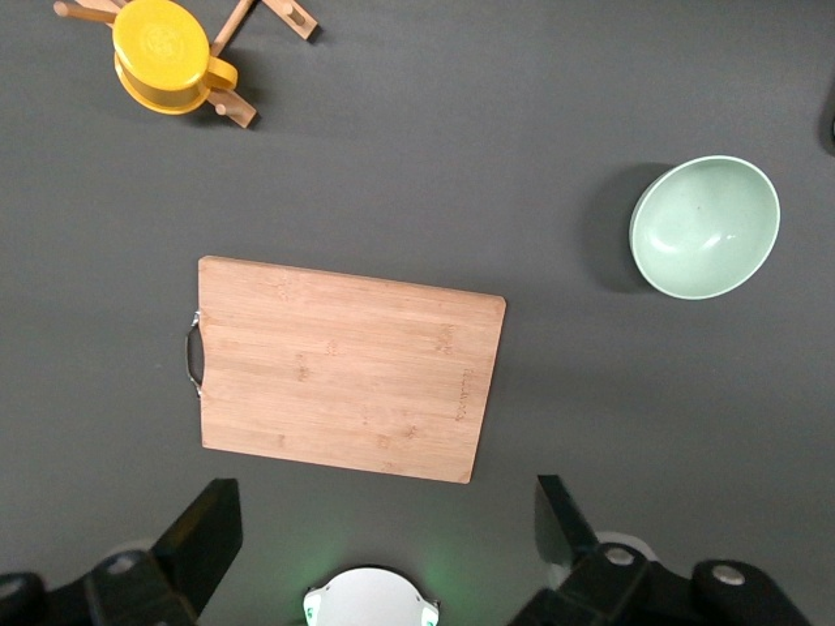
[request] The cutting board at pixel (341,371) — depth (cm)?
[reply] About 57.3 cm.
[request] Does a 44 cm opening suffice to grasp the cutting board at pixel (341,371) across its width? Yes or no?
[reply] Yes
